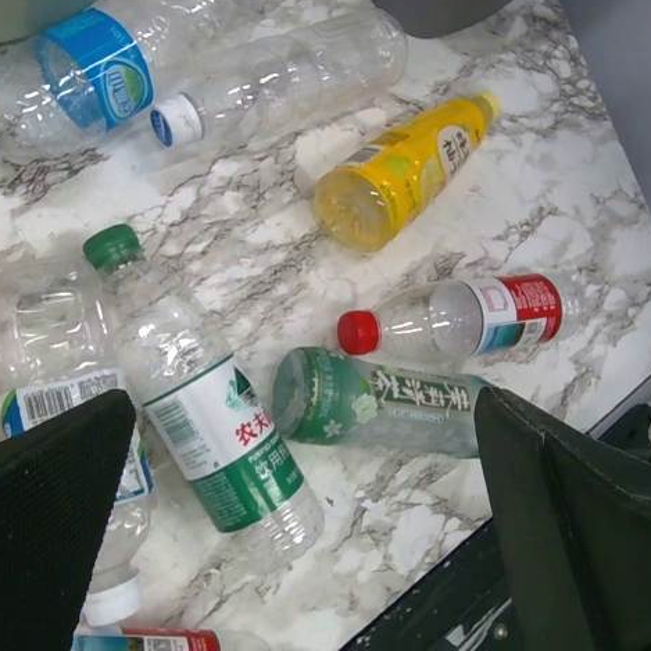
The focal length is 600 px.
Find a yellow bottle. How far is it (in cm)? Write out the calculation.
Pixel: (372, 193)
Edges: (385, 134), (437, 192)
Span in pixels = √((437 − 385)² + (192 − 134)²) = 78 px
Real span ≈ 5.8 cm
Depth = focal length × real span / span in pixels = 600 × 5.8 / 78 = 44.6 cm
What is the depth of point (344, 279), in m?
0.476
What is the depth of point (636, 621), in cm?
7.5
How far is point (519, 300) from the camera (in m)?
0.476
